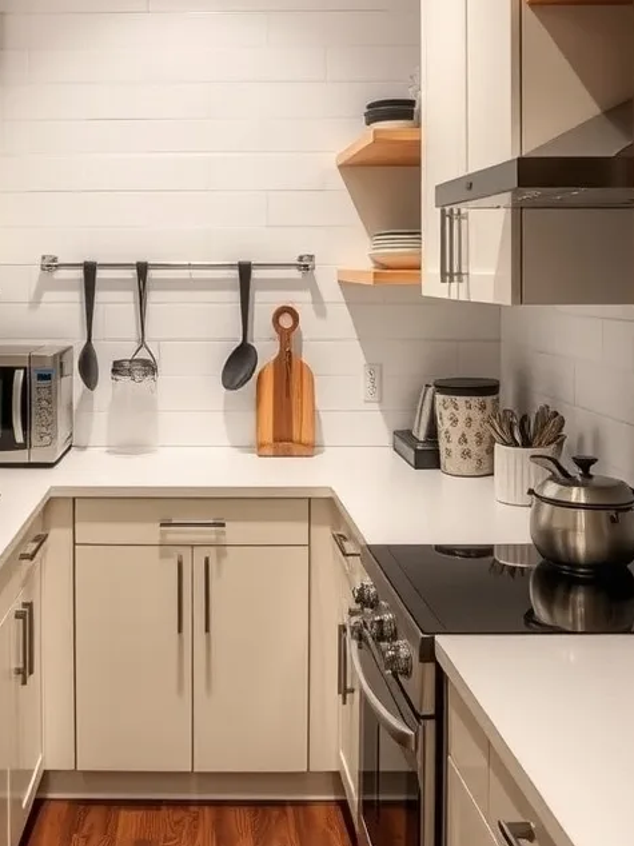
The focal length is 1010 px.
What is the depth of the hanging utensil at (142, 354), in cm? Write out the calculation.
Opposite edges: (136, 262), (136, 383)
Physical span ≈ 37.9 cm
Apparent span = 383 - 262 = 121 px
Distance from the camera = focal length * physical span / apparent span = 1010 * 37.9 / 121 = 316.4 cm
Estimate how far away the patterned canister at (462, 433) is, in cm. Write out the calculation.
Opposite edges: (465, 377), (465, 477)
Physical span ≈ 27.6 cm
Apparent span = 477 - 377 = 100 px
Distance from the camera = focal length * physical span / apparent span = 1010 * 27.6 / 100 = 278.8 cm
